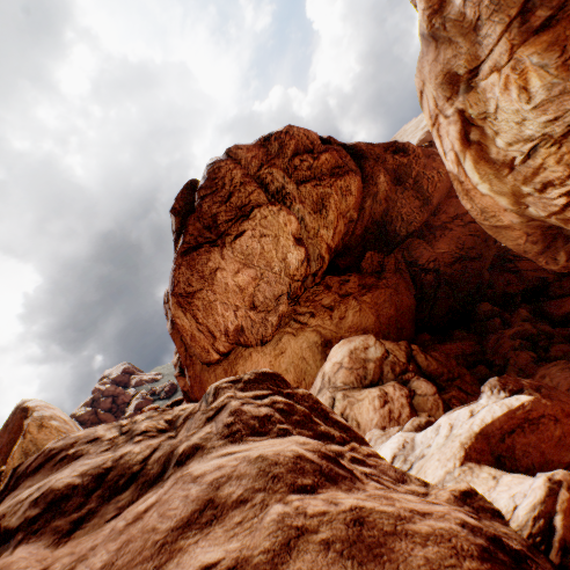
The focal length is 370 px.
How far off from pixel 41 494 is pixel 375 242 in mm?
32523

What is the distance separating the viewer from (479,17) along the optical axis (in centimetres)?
1429

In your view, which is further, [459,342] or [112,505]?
[459,342]

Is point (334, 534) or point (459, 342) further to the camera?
point (459, 342)

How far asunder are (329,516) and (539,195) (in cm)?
1507

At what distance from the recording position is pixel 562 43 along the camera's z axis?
12264 millimetres

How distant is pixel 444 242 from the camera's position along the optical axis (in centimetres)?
3650

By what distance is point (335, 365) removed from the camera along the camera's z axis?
1007 inches

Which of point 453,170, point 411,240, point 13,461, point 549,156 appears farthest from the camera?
point 411,240

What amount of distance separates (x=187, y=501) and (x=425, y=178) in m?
32.0

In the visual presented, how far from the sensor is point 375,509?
22.6ft

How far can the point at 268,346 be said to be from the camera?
32.2 metres

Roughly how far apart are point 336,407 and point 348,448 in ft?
37.1

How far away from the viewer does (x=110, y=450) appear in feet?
39.8

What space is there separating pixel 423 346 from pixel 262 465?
33191mm

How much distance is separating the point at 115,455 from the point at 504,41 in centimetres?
1962

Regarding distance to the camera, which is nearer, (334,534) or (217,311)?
(334,534)

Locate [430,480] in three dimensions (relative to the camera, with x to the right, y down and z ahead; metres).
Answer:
(4.47, 6.01, 11.44)

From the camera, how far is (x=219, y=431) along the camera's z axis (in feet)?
36.2

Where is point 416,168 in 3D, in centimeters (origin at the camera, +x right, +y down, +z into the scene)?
(1156, -1025, 3263)

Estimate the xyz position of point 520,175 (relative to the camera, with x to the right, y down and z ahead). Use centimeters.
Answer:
(991, -461, 1559)

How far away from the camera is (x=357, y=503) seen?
709 cm

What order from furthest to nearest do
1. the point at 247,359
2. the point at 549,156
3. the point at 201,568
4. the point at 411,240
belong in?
the point at 411,240
the point at 247,359
the point at 549,156
the point at 201,568
